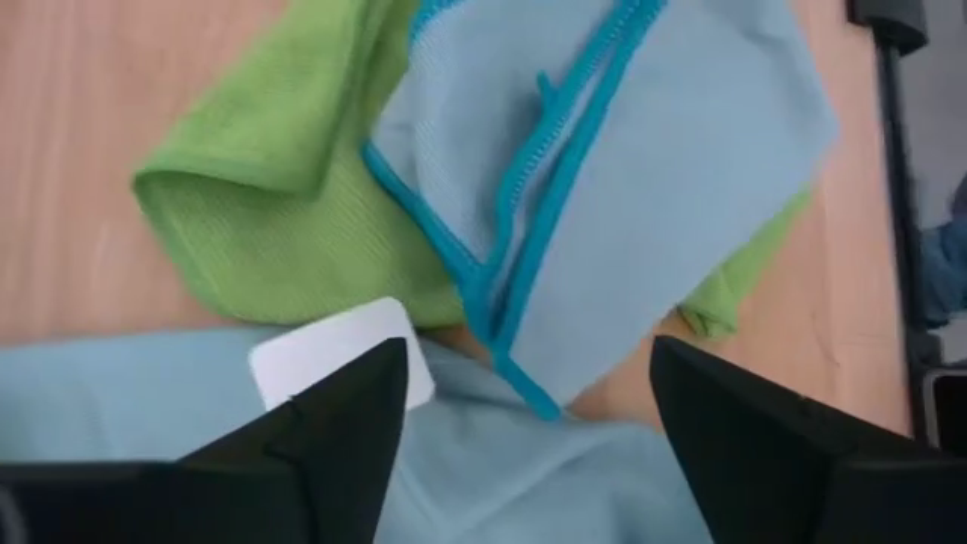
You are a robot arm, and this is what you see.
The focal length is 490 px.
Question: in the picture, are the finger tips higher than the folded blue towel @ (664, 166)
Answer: No.

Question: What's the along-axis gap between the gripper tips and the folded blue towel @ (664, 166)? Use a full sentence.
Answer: The axial distance from the jaws to the folded blue towel @ (664, 166) is 7 cm.

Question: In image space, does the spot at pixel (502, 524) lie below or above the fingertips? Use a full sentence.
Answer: In the picture, the spot at pixel (502, 524) is below the fingertips.

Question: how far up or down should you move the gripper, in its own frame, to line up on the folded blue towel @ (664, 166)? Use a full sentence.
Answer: For the arm to point straight at the folded blue towel @ (664, 166), its up/down shift in the gripper's frame is 3 cm up.

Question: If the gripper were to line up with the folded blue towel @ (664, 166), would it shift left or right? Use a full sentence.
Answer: The lateral correction needed for the folded blue towel @ (664, 166) is to the right.

